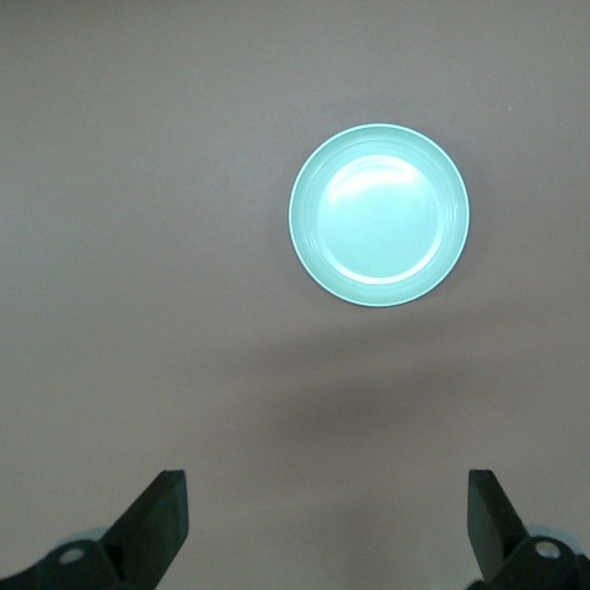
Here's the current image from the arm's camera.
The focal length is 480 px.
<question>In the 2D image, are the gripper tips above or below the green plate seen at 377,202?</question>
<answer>below</answer>
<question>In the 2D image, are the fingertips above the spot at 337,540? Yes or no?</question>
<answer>yes</answer>
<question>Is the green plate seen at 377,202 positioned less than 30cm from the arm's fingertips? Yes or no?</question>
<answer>no</answer>
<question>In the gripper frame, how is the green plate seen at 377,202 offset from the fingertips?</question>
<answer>right by 3.1cm, up by 13.9cm, forward by 38.5cm</answer>
